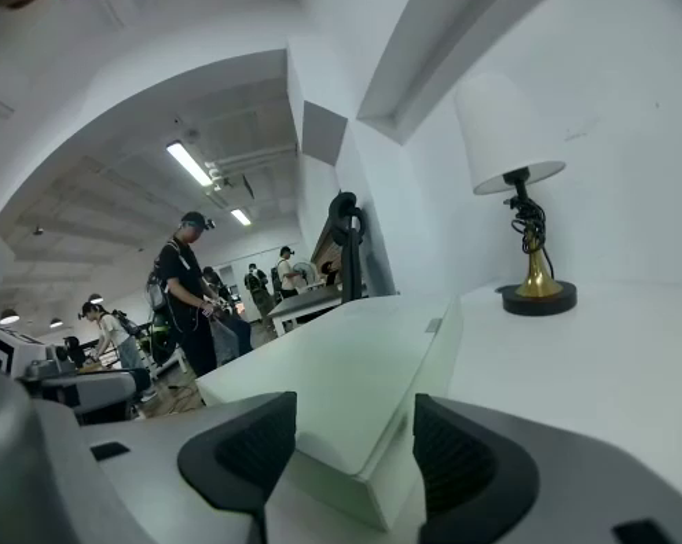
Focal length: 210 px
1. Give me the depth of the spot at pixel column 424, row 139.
Around 25.5in.
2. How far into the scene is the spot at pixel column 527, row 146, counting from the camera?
7.8in or so.
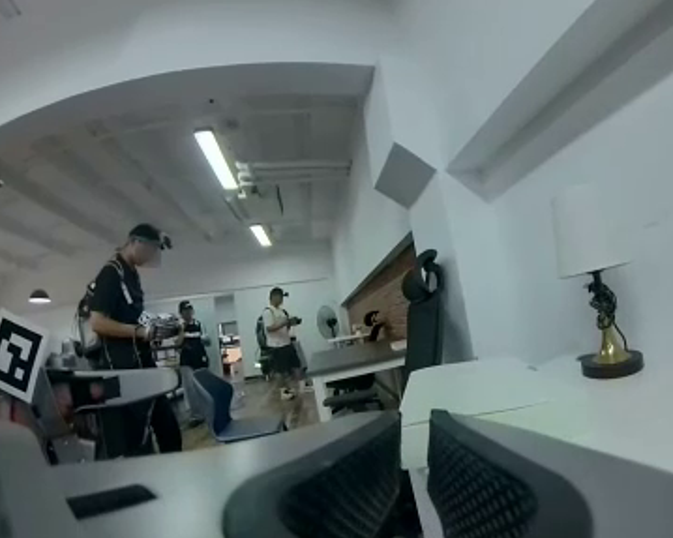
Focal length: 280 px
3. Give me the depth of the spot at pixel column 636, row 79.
Around 12.8in.
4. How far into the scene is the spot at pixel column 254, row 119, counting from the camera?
112.7in or so.
